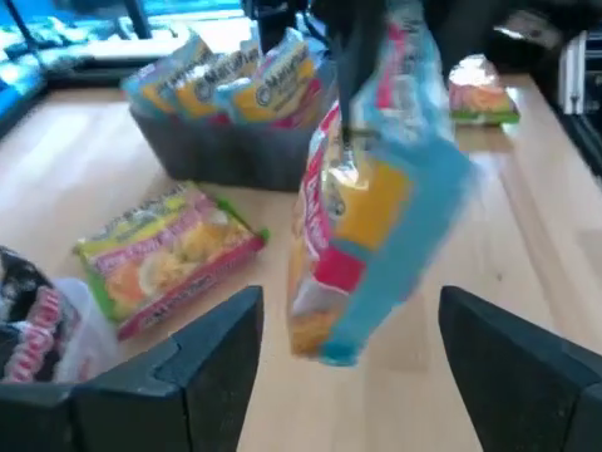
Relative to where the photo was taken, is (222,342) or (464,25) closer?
(222,342)

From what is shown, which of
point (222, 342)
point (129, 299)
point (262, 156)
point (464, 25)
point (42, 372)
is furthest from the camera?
point (262, 156)

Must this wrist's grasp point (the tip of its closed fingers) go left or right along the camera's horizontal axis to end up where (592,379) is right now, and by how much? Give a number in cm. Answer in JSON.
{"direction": "right", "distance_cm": 3.0}

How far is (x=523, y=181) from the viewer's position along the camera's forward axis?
0.42 m

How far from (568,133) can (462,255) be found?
0.25m

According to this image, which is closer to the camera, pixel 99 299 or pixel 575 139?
pixel 99 299

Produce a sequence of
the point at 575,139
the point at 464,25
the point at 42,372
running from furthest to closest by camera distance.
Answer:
the point at 575,139 → the point at 42,372 → the point at 464,25

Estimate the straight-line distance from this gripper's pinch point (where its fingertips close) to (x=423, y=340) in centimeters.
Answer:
22.1

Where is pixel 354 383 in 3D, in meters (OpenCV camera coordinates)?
(0.038, 0.112, 0.287)

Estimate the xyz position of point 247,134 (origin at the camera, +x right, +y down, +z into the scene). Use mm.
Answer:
(-51, -86, 387)

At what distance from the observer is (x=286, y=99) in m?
0.37

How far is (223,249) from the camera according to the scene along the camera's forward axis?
0.34 metres

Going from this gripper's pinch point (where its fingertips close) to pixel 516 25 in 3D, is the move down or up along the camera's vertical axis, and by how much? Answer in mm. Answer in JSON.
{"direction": "up", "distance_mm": 119}

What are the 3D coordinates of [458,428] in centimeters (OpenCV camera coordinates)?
(10.2, 13.2, 25.9)

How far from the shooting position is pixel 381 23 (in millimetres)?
174

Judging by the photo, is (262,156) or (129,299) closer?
(129,299)

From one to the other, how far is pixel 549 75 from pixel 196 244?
1.735 feet

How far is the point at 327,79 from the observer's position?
0.41m

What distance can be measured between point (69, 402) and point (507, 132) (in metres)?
0.54

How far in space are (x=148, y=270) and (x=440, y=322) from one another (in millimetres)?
276

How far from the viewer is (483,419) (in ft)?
0.27

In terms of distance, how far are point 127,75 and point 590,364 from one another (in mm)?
716

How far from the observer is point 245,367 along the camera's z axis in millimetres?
88

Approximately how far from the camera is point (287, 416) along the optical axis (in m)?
0.28

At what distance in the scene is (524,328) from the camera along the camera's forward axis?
0.08m

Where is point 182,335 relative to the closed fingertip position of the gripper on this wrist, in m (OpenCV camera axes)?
(-0.035, 0.000, -0.033)

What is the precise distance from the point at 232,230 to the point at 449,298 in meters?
0.28
